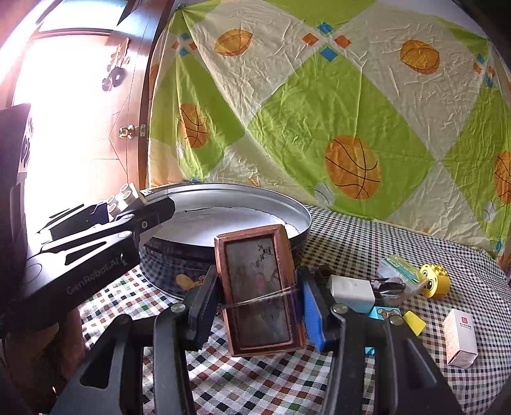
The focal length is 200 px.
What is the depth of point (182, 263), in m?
0.169
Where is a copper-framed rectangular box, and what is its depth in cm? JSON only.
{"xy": [256, 252], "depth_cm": 10.7}
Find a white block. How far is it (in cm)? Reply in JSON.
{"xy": [354, 293], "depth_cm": 16.5}
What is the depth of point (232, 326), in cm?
9.4
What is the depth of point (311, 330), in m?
0.077
